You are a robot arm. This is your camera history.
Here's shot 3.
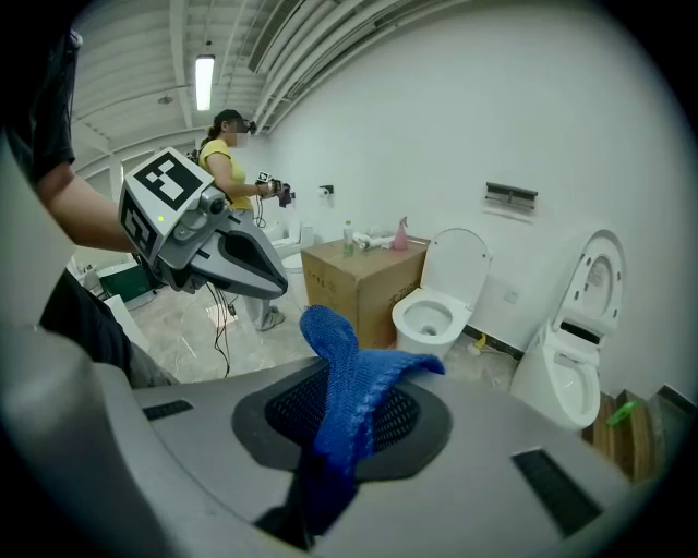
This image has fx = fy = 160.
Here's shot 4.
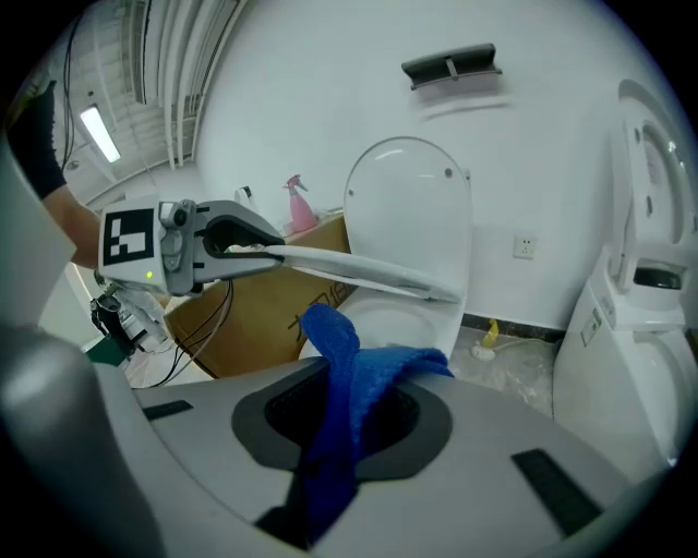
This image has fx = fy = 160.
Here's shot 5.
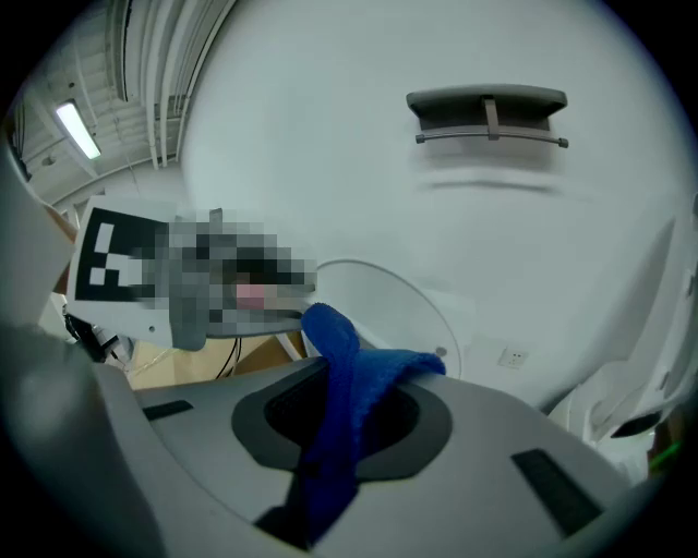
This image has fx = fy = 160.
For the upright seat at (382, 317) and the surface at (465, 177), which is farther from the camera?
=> the surface at (465, 177)
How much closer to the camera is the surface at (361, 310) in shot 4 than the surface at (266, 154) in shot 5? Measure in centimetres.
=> 9.5 cm
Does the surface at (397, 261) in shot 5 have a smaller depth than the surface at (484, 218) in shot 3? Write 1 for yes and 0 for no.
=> 1
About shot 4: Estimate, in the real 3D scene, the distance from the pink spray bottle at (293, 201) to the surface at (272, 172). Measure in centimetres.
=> 78.4 cm
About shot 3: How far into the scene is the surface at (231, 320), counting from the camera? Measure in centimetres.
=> 136.6 cm
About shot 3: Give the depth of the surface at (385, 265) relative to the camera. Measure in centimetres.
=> 79.9 cm
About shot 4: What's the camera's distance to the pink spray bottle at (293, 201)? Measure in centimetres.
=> 56.6 cm
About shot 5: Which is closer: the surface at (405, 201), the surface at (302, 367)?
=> the surface at (302, 367)
